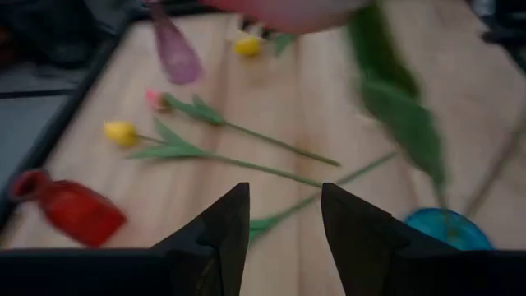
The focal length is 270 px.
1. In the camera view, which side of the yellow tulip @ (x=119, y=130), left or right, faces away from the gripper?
left
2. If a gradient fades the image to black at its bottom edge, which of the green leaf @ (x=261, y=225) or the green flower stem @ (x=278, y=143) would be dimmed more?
the green leaf
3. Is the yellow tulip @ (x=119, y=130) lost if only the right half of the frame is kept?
yes
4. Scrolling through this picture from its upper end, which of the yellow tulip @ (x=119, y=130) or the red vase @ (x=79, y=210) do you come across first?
the yellow tulip
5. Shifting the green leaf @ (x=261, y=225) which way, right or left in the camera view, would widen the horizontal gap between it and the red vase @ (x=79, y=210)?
right
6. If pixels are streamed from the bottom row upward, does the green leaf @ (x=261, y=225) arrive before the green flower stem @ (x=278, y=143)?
yes
